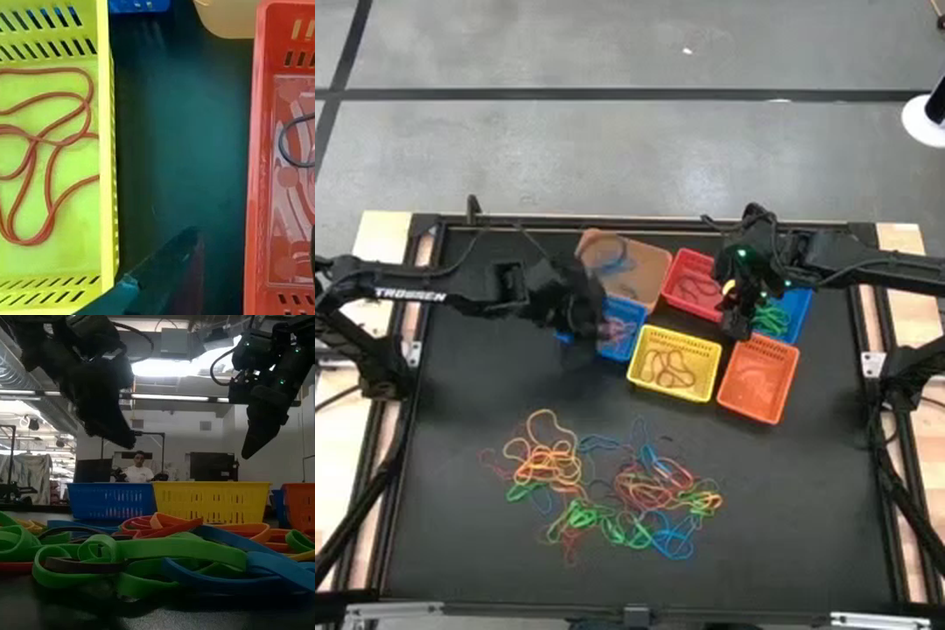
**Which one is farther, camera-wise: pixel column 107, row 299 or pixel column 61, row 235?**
pixel column 61, row 235

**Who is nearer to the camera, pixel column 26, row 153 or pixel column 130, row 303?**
pixel column 130, row 303

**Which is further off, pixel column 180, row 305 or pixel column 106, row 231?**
pixel column 106, row 231

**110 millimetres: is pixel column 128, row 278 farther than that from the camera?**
no

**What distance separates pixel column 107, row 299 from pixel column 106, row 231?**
approximately 107 millimetres

